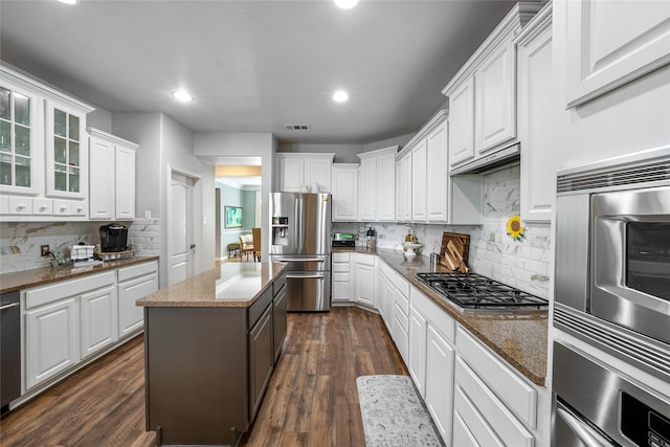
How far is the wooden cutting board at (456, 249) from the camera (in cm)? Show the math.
Edge pixels: (454, 232), (454, 270)
Actual size ≈ 35.7 cm
Apparent size = 270 − 232 = 38 px
Focal length ≈ 290 px
Distance = focal length × actual size ÷ apparent size = 290 × 35.7 ÷ 38 = 272.4 cm
